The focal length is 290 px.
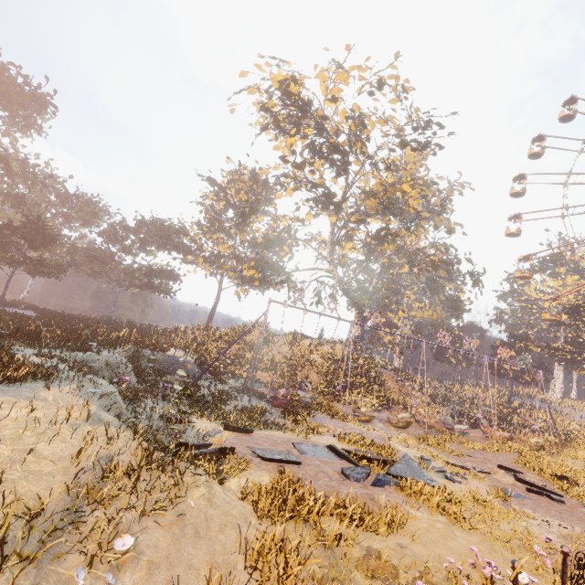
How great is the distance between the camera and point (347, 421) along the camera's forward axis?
17.2 metres

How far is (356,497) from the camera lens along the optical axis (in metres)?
7.34

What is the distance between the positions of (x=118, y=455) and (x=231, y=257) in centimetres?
4224

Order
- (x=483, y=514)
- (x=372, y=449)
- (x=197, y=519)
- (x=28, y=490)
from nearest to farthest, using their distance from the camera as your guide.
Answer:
(x=28, y=490) < (x=197, y=519) < (x=483, y=514) < (x=372, y=449)

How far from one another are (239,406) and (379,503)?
31.6 feet

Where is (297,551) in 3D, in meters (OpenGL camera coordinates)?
(0.08, -4.28, -4.83)

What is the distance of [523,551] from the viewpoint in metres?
6.73

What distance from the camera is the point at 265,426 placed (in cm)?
1282

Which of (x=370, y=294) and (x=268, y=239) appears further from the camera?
(x=370, y=294)

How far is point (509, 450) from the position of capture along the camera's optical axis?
779 inches

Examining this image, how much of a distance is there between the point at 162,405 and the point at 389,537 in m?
9.87

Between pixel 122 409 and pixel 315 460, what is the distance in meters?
6.71

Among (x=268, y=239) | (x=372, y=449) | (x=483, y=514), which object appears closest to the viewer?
(x=483, y=514)

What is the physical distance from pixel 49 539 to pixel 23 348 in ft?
37.9

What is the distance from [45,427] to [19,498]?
2309 mm

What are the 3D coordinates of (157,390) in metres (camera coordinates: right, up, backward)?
(-6.39, -4.66, -13.87)

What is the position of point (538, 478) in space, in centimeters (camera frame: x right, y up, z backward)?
(1230, -929, -1461)

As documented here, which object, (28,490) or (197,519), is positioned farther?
(197,519)

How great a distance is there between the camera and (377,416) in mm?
22109

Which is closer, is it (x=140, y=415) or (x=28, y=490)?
(x=28, y=490)

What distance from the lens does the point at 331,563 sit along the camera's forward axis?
496 cm

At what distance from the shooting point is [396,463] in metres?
10.8

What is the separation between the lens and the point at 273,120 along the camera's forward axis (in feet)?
75.7
